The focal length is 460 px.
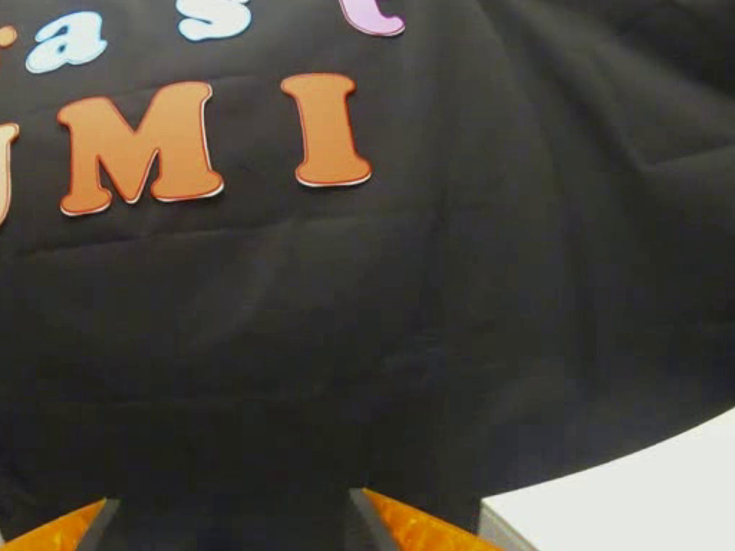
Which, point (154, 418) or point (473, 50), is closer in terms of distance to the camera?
point (154, 418)

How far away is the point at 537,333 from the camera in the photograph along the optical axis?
1.206 meters

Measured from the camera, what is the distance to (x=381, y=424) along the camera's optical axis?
3.743 feet

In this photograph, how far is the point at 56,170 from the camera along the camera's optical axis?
3.203ft

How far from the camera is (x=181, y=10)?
1066mm

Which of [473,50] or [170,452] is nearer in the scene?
[170,452]

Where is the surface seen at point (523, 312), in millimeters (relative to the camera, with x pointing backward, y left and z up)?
(-1204, -430, -103)

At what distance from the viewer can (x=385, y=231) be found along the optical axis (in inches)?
45.61

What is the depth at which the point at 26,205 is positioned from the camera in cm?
95.7

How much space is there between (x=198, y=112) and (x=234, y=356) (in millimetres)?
721

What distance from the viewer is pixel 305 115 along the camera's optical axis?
113.0 cm

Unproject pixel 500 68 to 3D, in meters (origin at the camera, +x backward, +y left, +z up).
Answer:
(-1.241, -0.455, 0.715)

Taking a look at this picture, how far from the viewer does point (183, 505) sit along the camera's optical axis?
104.3 centimetres

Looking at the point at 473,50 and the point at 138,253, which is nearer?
the point at 138,253

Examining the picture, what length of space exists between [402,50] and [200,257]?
2.958ft

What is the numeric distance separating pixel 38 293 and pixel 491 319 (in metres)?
1.194

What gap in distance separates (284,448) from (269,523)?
27.9 centimetres

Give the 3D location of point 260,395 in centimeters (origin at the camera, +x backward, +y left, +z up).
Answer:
(-108.3, 25.5, -33.9)

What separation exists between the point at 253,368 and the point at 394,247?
48.8 cm

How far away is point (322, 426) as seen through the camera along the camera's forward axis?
3.649ft

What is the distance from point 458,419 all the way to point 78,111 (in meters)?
1.397
